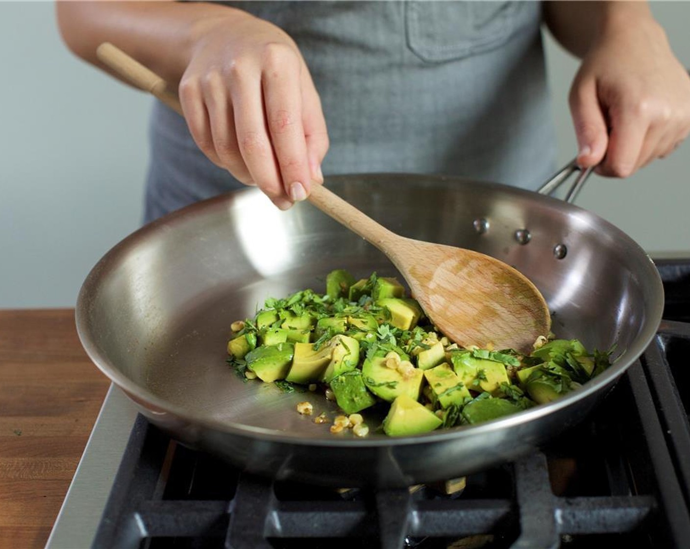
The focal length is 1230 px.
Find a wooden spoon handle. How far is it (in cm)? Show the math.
Pixel: (317, 191)
Endpoints: (98, 46), (392, 245)
Span in the image = √((392 − 98)² + (245 − 46)²) = 355 px
True span ≈ 19.6 cm
Depth = focal length × true span / span in the image = 1230 × 19.6 / 355 = 67.9 cm
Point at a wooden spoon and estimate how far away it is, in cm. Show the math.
Pixel: (424, 268)
Endpoints: (100, 50), (534, 337)
Span in the image = √((534 − 100)² + (337 − 50)²) = 520 px
True span ≈ 28.2 cm
Depth = focal length × true span / span in the image = 1230 × 28.2 / 520 = 66.7 cm
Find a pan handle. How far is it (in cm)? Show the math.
Pixel: (564, 177)
Endpoints: (539, 193), (593, 168)
Span in the image = √((593 − 539)² + (193 − 168)²) = 60 px
True span ≈ 3.5 cm
Depth = focal length × true span / span in the image = 1230 × 3.5 / 60 = 71.8 cm
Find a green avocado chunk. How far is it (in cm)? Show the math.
Pixel: (390, 380)
Endpoints: (361, 371), (420, 389)
Span in the image = √((420 − 361)² + (389 − 371)²) = 62 px
True span ≈ 3.0 cm
Depth = focal length × true span / span in the image = 1230 × 3.0 / 62 = 59.5 cm
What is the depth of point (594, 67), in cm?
75.6
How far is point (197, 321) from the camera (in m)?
0.69
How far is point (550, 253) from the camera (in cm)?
69.8
